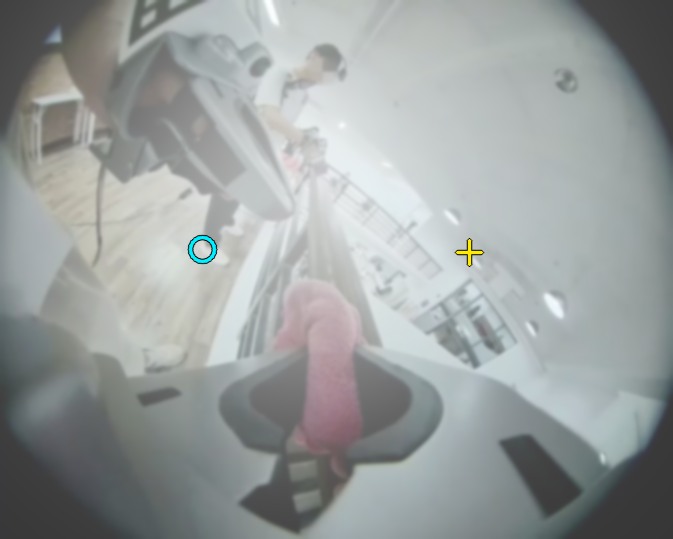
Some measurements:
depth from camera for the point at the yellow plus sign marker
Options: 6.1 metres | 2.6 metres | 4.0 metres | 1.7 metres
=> 6.1 metres
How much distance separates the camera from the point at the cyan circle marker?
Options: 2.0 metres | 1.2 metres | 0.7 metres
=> 1.2 metres
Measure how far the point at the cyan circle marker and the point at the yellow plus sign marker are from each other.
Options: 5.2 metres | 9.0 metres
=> 9.0 metres
